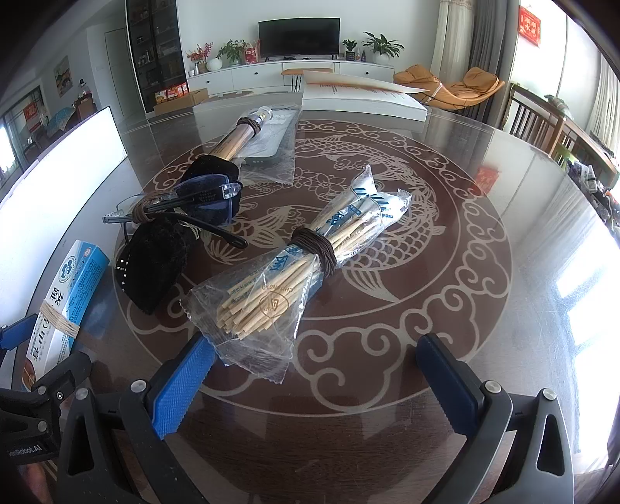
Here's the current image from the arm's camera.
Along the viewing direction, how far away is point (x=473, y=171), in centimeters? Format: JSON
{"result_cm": 22.8}
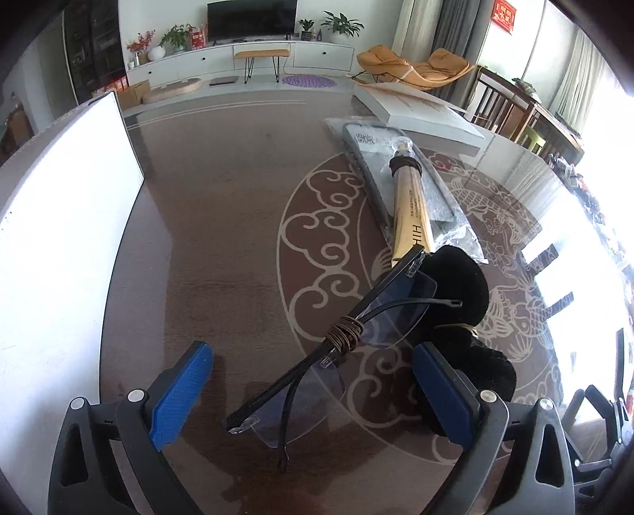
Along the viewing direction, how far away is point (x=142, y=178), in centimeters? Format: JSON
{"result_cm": 18.4}
